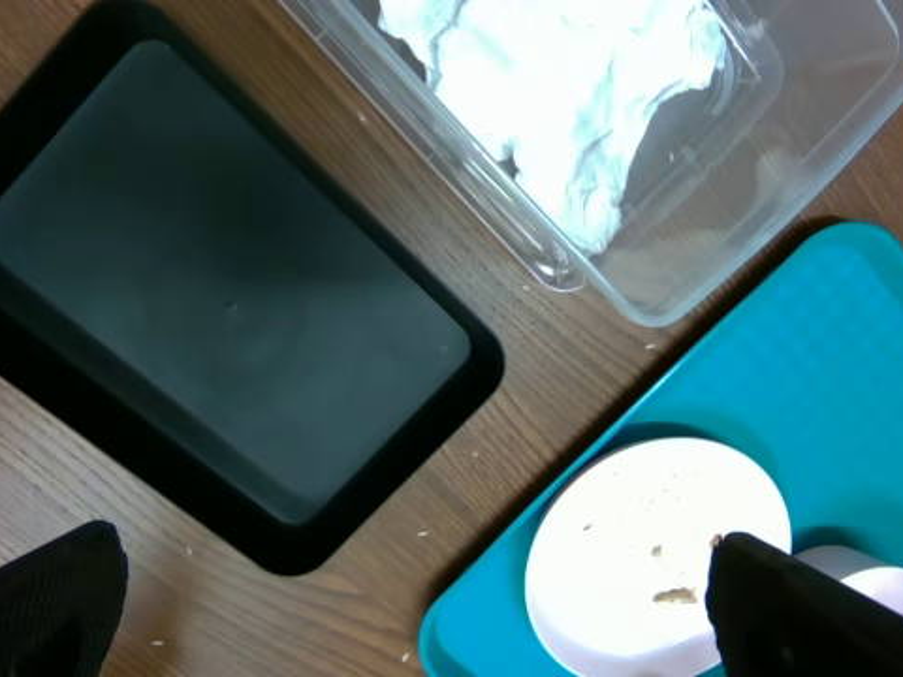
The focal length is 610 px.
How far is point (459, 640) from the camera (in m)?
0.419
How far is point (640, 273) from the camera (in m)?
0.379
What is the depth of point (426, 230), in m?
0.353
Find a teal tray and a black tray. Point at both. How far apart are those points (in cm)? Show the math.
Teal tray: at (838, 382), depth: about 41.5 cm
Black tray: at (136, 252), depth: about 33.3 cm
Difference in the image plane: about 44.8 cm
Depth difference = 41.5 - 33.3 = 8.2 cm
Total distance = sqrt(difference in the image plane^2 + depth difference^2) = sqrt(44.8^2 + 8.2^2) = 45.5 cm
